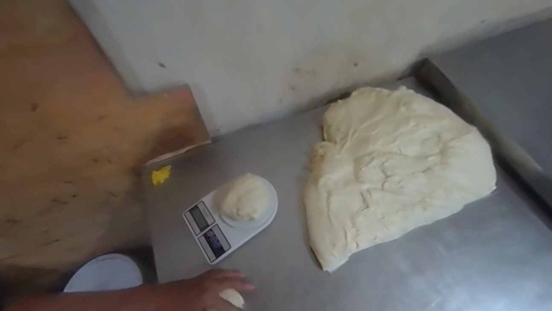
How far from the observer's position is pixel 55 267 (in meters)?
1.035

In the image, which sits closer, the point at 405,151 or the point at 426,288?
the point at 426,288

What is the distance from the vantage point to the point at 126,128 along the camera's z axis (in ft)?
2.078

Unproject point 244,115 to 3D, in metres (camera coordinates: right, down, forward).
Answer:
(-0.095, -0.118, 0.822)

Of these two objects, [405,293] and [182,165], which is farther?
[182,165]

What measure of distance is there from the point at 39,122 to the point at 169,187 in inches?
15.88

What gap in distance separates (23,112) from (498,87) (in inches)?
45.12

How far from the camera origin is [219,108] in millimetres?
772

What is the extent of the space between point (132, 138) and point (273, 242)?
1.385 ft

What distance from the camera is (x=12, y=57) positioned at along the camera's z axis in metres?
0.426

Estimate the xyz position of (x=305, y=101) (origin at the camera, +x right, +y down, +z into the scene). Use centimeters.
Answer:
(9.2, -16.9, 85.2)

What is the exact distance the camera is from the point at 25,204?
0.731 m

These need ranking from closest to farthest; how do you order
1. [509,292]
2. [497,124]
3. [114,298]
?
1. [114,298]
2. [509,292]
3. [497,124]

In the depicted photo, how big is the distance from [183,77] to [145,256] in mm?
925

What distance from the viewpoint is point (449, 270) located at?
23.57 inches

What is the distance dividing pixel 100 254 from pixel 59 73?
0.883 metres

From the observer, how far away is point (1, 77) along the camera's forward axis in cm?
45.4

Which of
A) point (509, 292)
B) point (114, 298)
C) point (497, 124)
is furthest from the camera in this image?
point (497, 124)

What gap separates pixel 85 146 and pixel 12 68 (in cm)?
22.6

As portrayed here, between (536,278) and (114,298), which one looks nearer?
(114,298)

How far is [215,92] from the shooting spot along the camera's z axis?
731mm

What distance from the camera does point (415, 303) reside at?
22.48 inches

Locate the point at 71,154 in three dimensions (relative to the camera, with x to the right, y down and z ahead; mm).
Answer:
(-481, -4, 646)
